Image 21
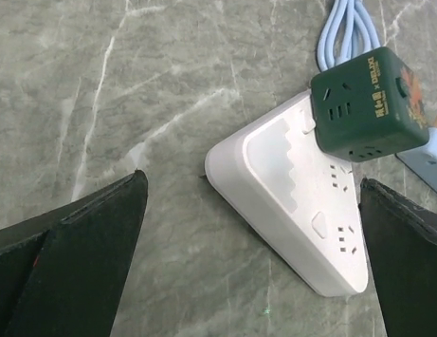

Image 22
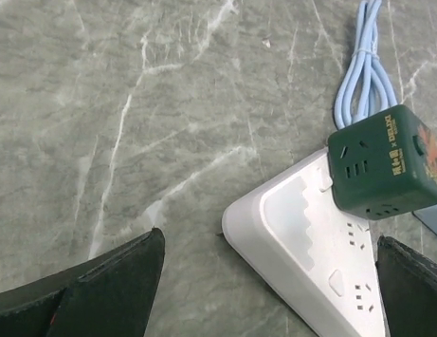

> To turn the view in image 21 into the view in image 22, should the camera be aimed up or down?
up
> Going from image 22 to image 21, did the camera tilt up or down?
down
